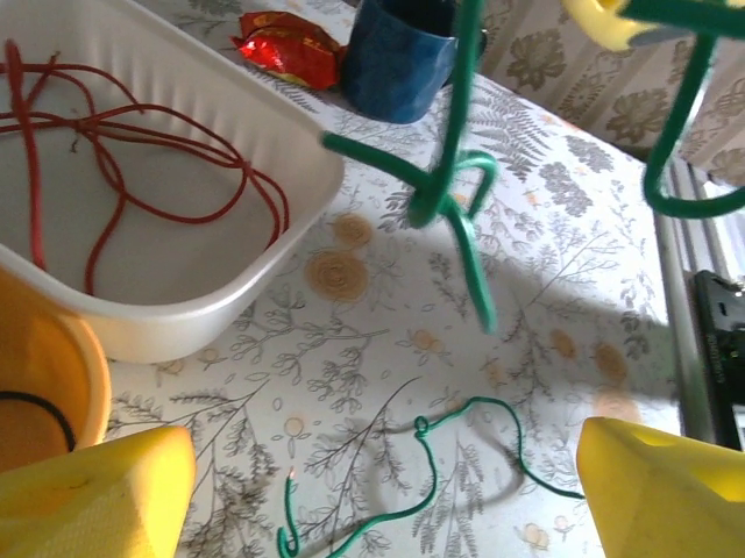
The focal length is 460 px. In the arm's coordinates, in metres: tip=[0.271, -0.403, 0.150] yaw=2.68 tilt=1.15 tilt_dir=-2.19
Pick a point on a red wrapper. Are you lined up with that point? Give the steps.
Red wrapper: pixel (289, 47)
Spot straight below the gripper: (287, 544)
Gap right in the image ≈ -0.044 m
Gap up in the image ≈ 0.334 m
Image right, in the arm's axes = (cos(yaw), sin(yaw)) = (cos(2.68), sin(2.68)) = (-0.895, 0.445)
Image up, in the arm's axes = (-sin(yaw), cos(yaw)) = (-0.445, -0.895)
Move = gap right · image right + gap up · image up = -0.044 · (-0.895, 0.445) + 0.334 · (-0.445, -0.895) = (-0.109, -0.319) m
Target = tip + move = (0.271, -0.403) + (-0.109, -0.319) = (0.162, -0.722) m
Length of the move = √((-0.109)² + (-0.319)²) = 0.337 m
Lined up (within 0.02 m)? 0.337 ≥ 0.02, so no
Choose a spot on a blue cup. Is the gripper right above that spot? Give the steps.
Blue cup: pixel (402, 64)
Spot straight below the gripper: (287, 544)
Gap right in the image ≈ 0.040 m
Gap up in the image ≈ 0.307 m
Image right, in the arm's axes = (cos(yaw), sin(yaw)) = (cos(2.68), sin(2.68)) = (-0.895, 0.445)
Image up, in the arm's axes = (-sin(yaw), cos(yaw)) = (-0.445, -0.895)
Move = gap right · image right + gap up · image up = 0.040 · (-0.895, 0.445) + 0.307 · (-0.445, -0.895) = (-0.172, -0.257) m
Target = tip + move = (0.271, -0.403) + (-0.172, -0.257) = (0.099, -0.660) m
Length of the move = √((-0.172)² + (-0.257)²) = 0.309 m
Lined up (within 0.02 m)? 0.309 ≥ 0.02, so no
